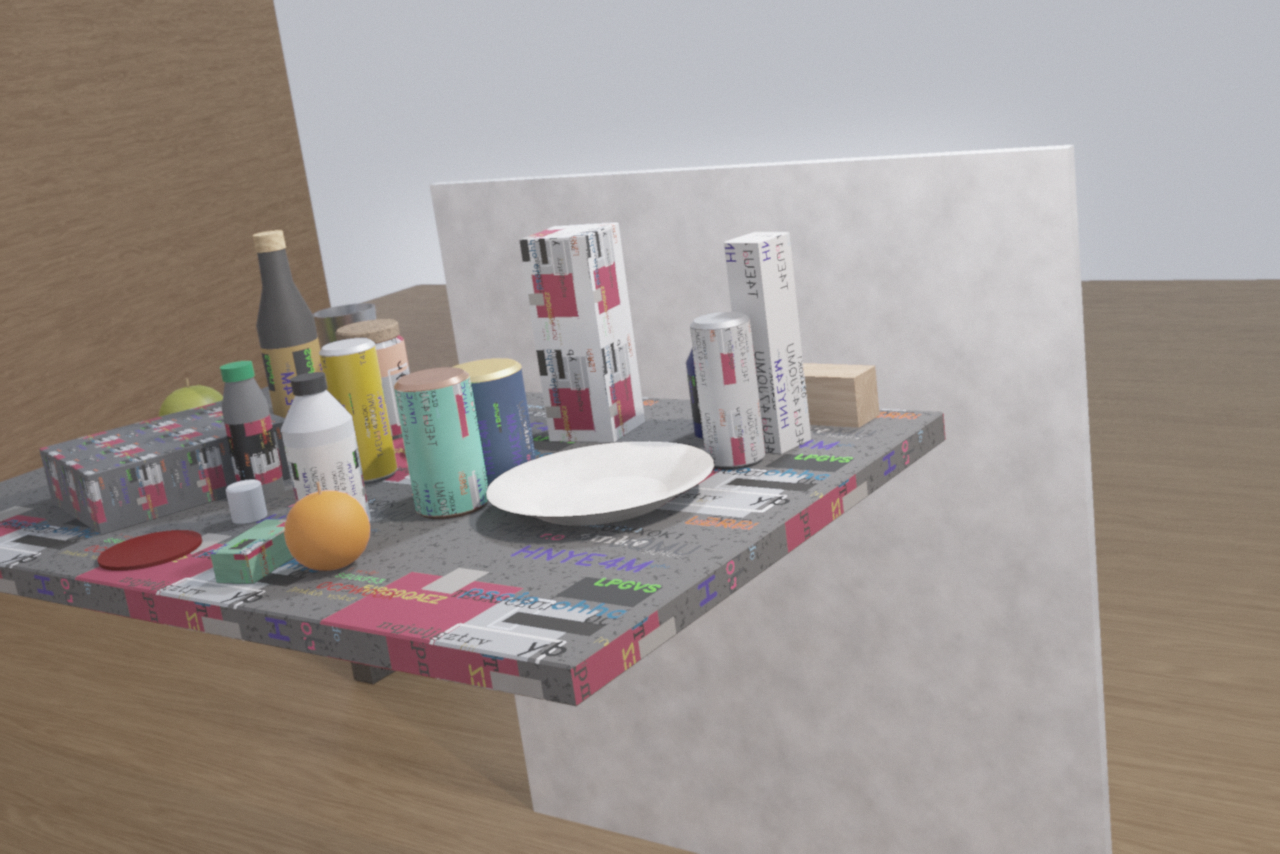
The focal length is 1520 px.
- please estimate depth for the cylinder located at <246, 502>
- 4.5 ft
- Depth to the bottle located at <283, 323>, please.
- 5.1 ft
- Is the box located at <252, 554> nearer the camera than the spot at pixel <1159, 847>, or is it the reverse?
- the box located at <252, 554>
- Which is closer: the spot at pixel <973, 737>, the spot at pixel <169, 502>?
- the spot at pixel <169, 502>
